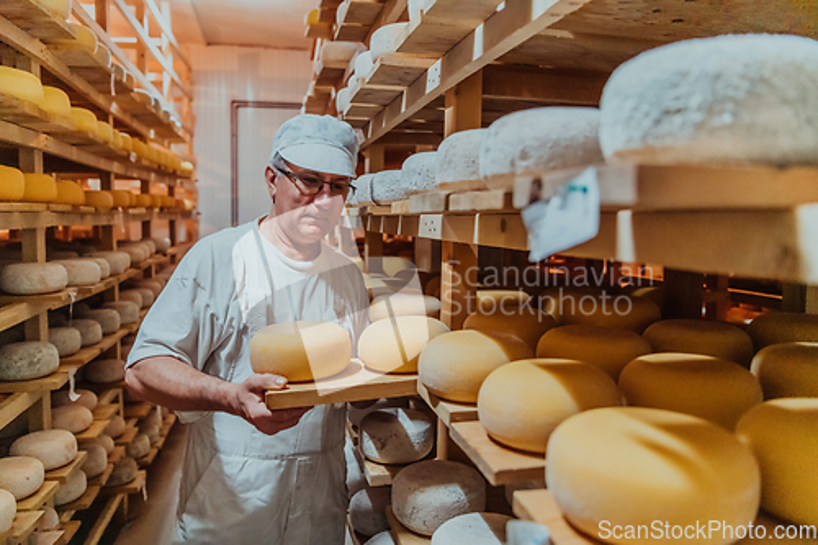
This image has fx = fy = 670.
Nearer to camera: the wooden board @ (342, 388), or the man @ (215, 344)?
The wooden board
distance from the white hairnet cap @ (318, 144) to the man @ (215, 344)? A rough figure will do.
Roughly 0.6 m
Check whether the man @ (215, 344) measures more than 1.4 m from side to side. Return a boolean.
False
Can you estimate how wide the price tag on shelf @ (563, 216) actually is? A rough figure will do.
Roughly 0.1 m
Between the cheese wheel on board @ (691, 387) and the price tag on shelf @ (563, 216), which is at greater depth?
The cheese wheel on board
